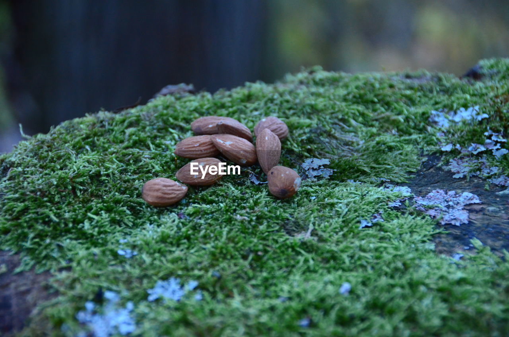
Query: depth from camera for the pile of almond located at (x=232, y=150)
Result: The depth is 22.7 cm.
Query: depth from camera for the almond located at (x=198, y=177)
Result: The depth is 21.6 cm.
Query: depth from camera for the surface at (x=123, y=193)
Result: The depth is 21.3 cm.
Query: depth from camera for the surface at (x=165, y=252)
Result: The depth is 18.1 cm.
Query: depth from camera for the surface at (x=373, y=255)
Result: The depth is 17.6 cm.
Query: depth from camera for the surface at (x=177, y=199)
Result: The depth is 20.7 cm.
